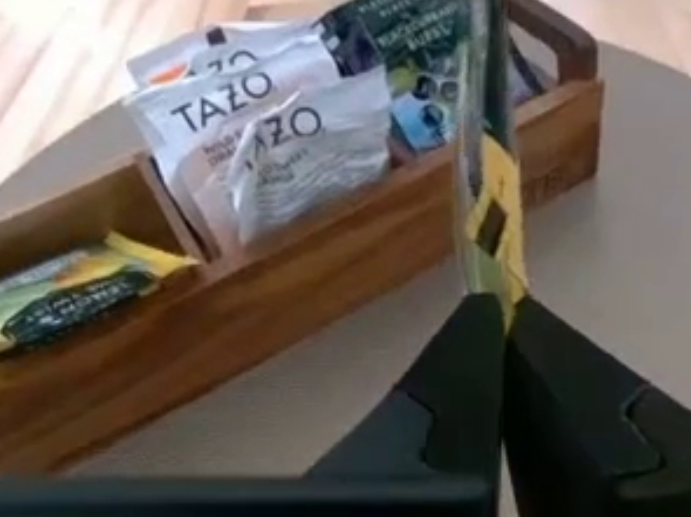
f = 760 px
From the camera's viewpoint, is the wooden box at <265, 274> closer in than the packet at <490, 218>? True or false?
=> False.
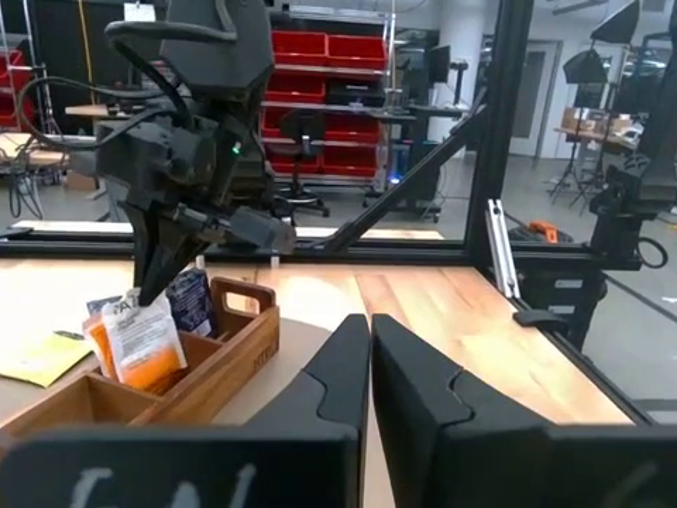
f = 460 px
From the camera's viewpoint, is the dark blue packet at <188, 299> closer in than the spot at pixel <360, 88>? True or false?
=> True.
